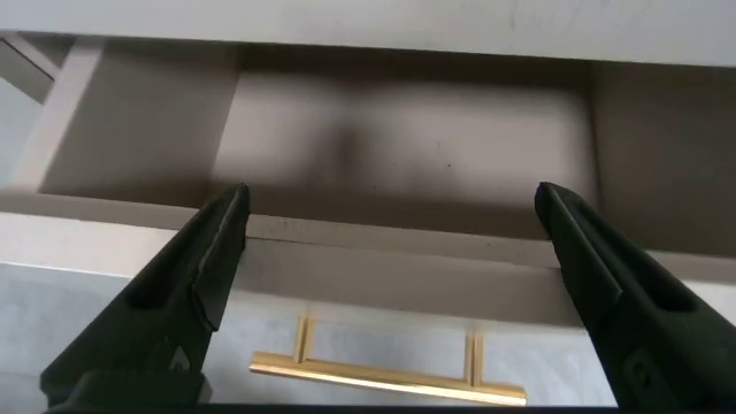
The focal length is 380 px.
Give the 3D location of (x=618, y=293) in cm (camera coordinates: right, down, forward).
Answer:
(5.9, 2.1, 8.7)

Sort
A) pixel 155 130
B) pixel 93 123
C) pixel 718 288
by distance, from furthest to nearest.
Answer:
pixel 155 130 > pixel 93 123 > pixel 718 288

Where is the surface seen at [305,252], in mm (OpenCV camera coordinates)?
(-21, 16, 132)

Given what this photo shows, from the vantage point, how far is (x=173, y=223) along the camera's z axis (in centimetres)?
14.5

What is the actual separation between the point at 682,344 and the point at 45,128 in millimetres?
250

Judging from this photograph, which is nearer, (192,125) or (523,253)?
(523,253)

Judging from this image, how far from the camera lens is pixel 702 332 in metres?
0.073

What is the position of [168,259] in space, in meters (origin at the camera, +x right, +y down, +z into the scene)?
(-0.048, 0.013, 0.091)

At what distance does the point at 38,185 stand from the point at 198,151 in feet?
0.461

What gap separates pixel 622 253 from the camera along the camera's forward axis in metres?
0.093

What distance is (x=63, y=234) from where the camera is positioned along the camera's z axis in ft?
0.473

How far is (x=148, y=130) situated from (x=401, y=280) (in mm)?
203

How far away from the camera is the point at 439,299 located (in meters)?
0.126

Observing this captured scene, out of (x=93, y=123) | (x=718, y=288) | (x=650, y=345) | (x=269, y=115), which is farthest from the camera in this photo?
(x=269, y=115)

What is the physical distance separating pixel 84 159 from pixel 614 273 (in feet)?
0.769

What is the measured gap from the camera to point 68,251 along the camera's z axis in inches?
5.51

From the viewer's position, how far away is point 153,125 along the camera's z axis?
0.804 ft

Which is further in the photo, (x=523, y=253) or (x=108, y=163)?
(x=108, y=163)

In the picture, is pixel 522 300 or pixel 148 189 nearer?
pixel 522 300

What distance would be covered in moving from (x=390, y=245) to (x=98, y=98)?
0.584 ft

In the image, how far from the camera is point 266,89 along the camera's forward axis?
0.349 metres

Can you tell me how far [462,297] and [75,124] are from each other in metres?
0.200

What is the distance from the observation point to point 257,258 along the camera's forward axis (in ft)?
0.435
